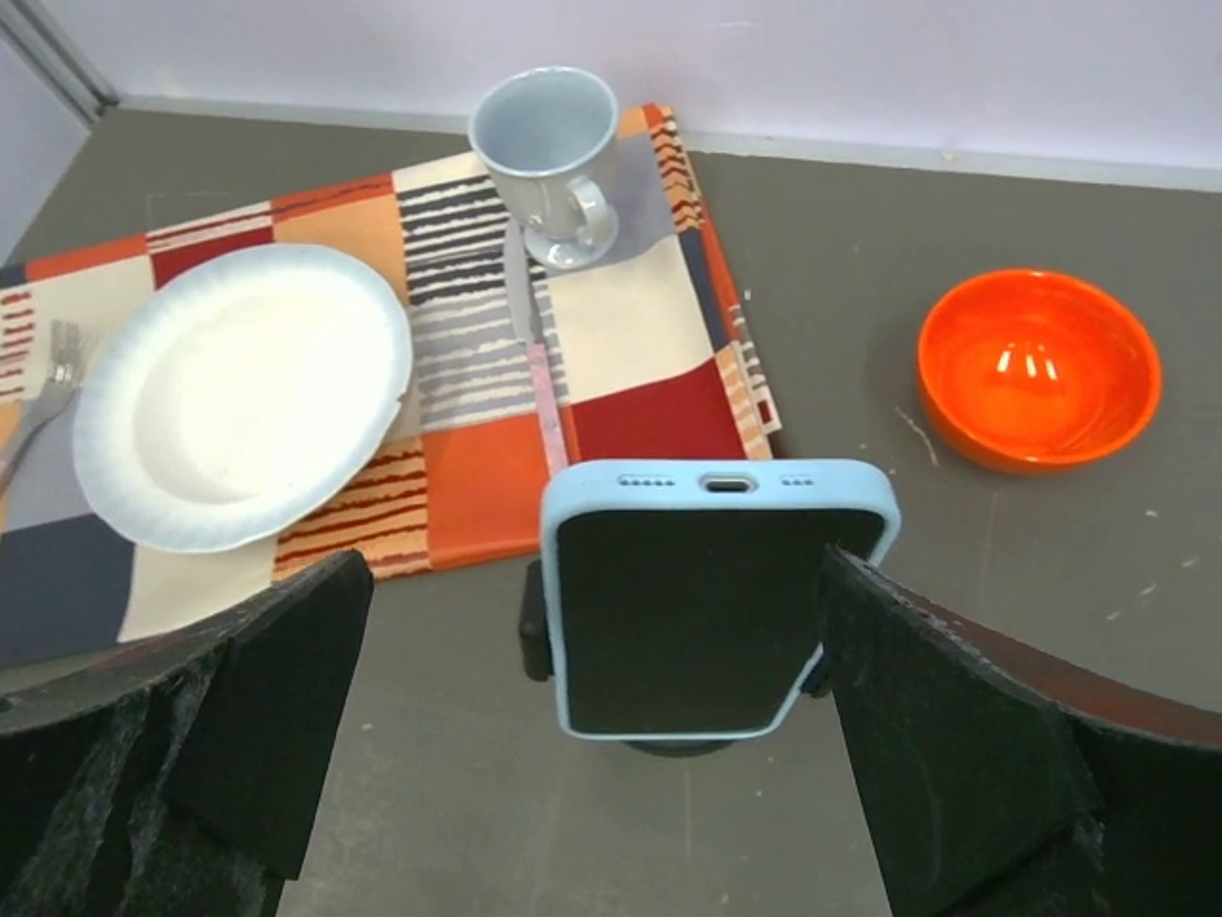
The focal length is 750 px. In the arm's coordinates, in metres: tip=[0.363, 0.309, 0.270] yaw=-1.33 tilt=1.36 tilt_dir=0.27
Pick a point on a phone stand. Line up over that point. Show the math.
Phone stand: pixel (531, 619)
Where the gripper would land: (613, 616)
Error right in the image ≈ -0.025 m
Error up in the image ≈ 0.005 m
Image right, in the arm's axes = (cos(yaw), sin(yaw)) = (cos(-1.33), sin(-1.33)) = (0.238, -0.971)
Image up, in the arm's axes = (-sin(yaw), cos(yaw)) = (0.971, 0.238)
Move = error right * image right + error up * image up = -0.025 * (0.238, -0.971) + 0.005 * (0.971, 0.238) = (-0.001, 0.025) m
Goal = tip + move = (0.363, 0.309) + (-0.001, 0.025) = (0.362, 0.334) m
Distance to move = sqrt((-0.001)^2 + 0.025^2) = 0.025 m
Lined up to begin with (within 0.02 m)? 0.025 >= 0.02, so no
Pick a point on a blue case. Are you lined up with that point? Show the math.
Blue case: pixel (587, 491)
Where the gripper would land: (613, 616)
Error right in the image ≈ 0.000 m
Error up in the image ≈ 0.012 m
Image right, in the arm's axes = (cos(yaw), sin(yaw)) = (cos(-1.33), sin(-1.33)) = (0.238, -0.971)
Image up, in the arm's axes = (-sin(yaw), cos(yaw)) = (0.971, 0.238)
Move = error right * image right + error up * image up = 0.000 * (0.238, -0.971) + 0.012 * (0.971, 0.238) = (0.012, 0.003) m
Goal = tip + move = (0.363, 0.309) + (0.012, 0.003) = (0.375, 0.312) m
Distance to move = sqrt(0.012^2 + 0.003^2) = 0.012 m
Lined up (within 0.02 m)? 0.012 < 0.02, so yes
